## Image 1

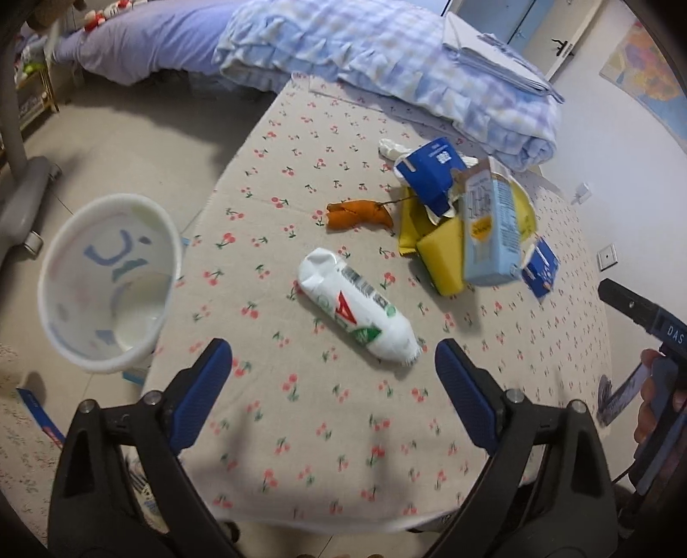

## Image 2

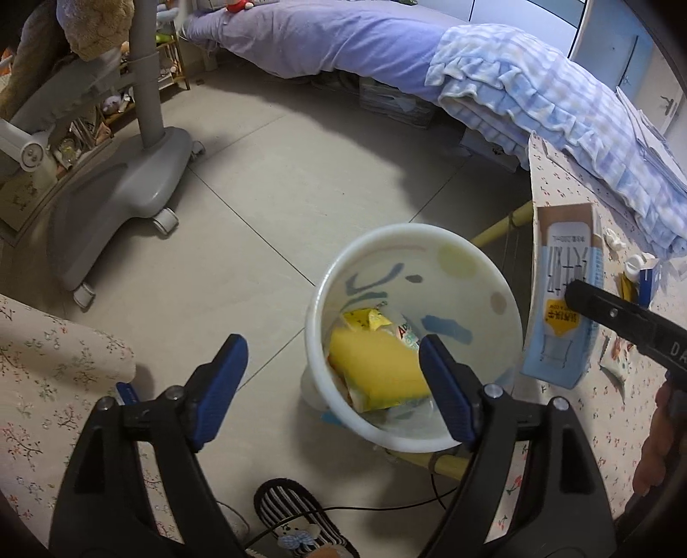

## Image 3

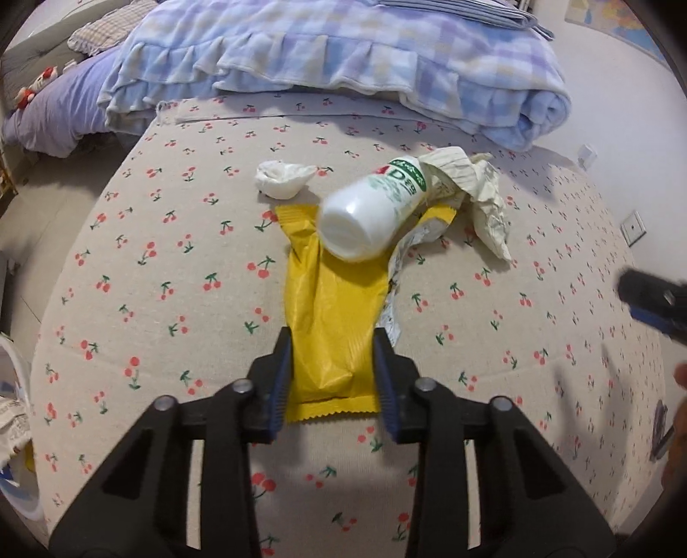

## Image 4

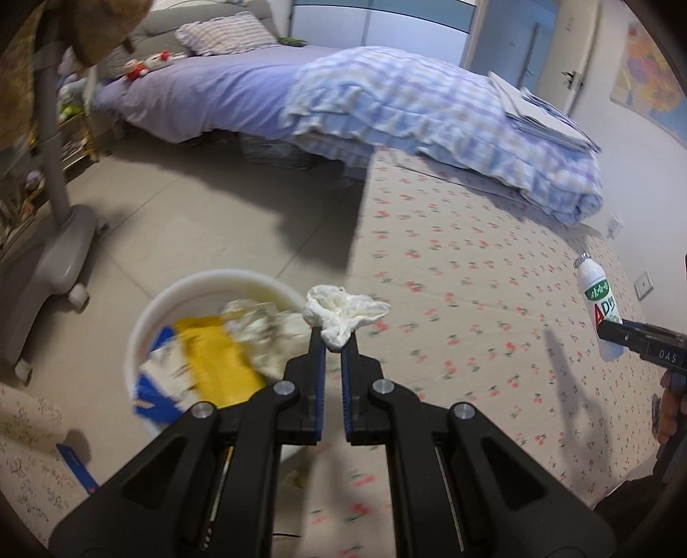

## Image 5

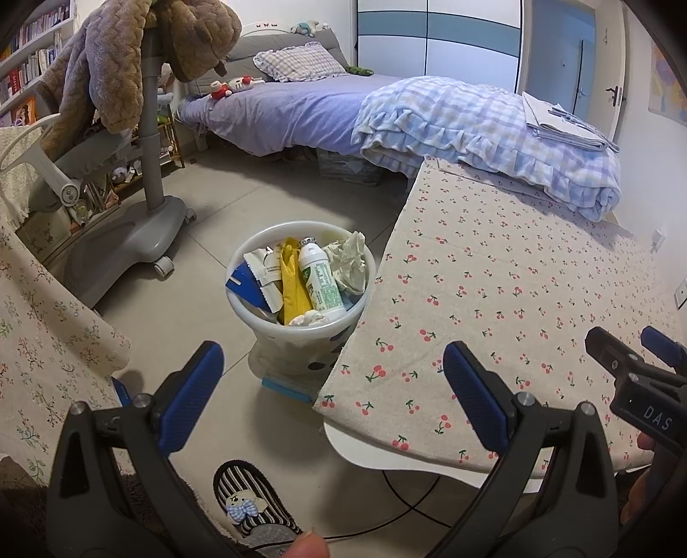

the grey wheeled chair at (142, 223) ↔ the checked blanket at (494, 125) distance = 109.1 cm
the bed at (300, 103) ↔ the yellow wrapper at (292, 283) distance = 79.7 cm
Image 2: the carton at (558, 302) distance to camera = 11.9 cm
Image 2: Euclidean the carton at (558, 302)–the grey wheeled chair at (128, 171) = 86.5 cm
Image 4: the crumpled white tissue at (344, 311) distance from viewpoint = 12.6 cm
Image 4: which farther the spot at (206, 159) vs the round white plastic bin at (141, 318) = the spot at (206, 159)
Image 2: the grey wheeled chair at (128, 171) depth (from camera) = 52.8 cm
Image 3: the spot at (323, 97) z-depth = 24.7 cm
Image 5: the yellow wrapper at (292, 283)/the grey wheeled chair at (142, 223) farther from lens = the grey wheeled chair
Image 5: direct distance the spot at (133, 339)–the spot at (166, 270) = 24.0 cm
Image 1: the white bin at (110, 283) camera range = 28.5 cm
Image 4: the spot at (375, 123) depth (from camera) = 43.1 cm
